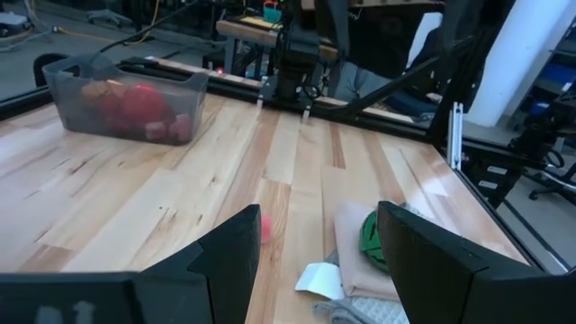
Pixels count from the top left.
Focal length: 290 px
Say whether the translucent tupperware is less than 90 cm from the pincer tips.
yes
